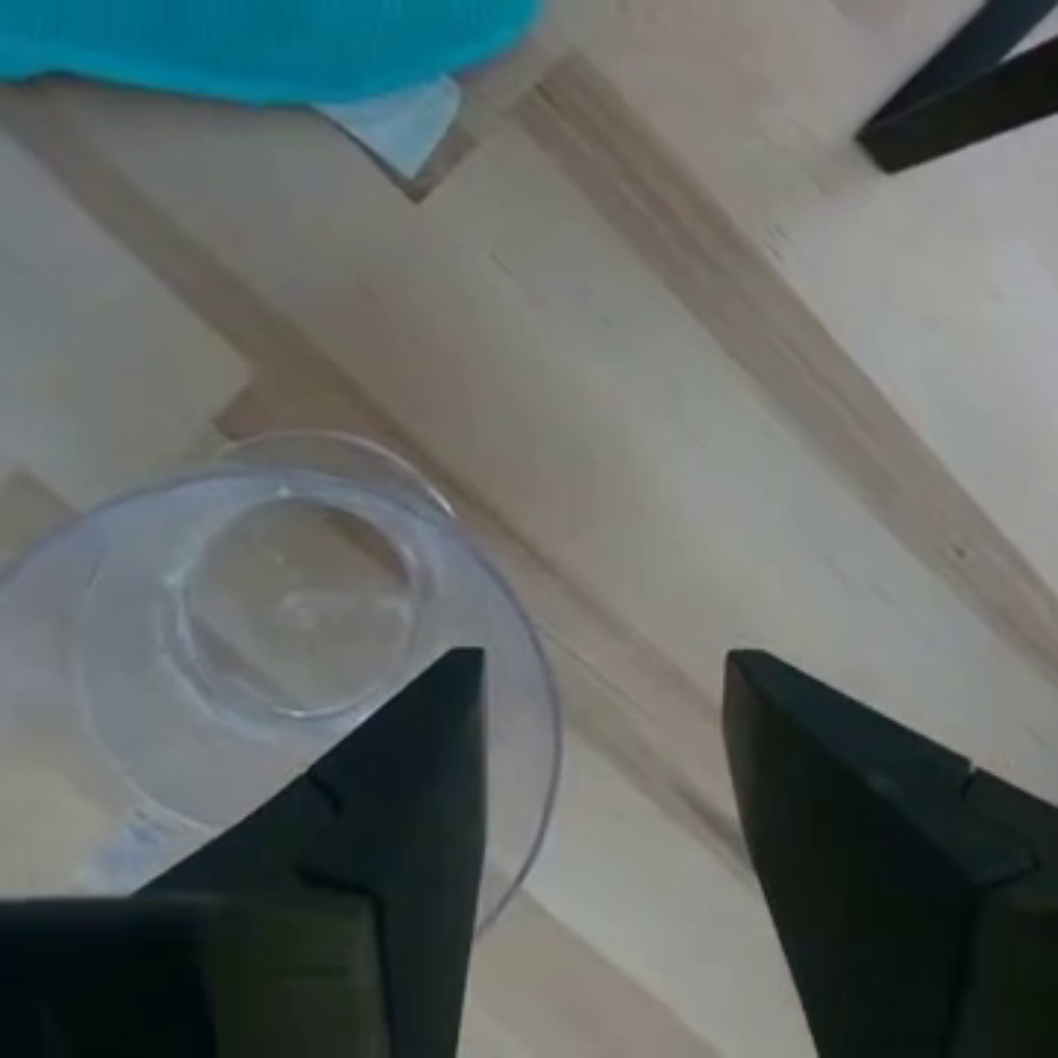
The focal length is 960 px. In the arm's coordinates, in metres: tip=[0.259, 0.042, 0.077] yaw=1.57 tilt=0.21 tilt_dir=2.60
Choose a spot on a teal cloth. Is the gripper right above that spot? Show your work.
Teal cloth: at (227, 48)
Going straight down, the gripper lands at: (544, 537)
Error right in the image ≈ -0.056 m
Error up in the image ≈ 0.088 m
Image right, in the arm's axes = (cos(yaw), sin(yaw)) = (cos(1.57), sin(1.57)) = (0.001, 1.000)
Image up, in the arm's axes = (-sin(yaw), cos(yaw)) = (-1.000, 0.001)
Move = error right · image right + error up · image up = -0.056 · (0.001, 1.000) + 0.088 · (-1.000, 0.001) = (-0.088, -0.056) m
New position = tip + move = (0.259, 0.042) + (-0.088, -0.056) = (0.171, -0.014) m
Length of the move = √((-0.088)² + (-0.056)²) = 0.104 m
Lined up (within 0.02 m)? 0.104 ≥ 0.02, so no
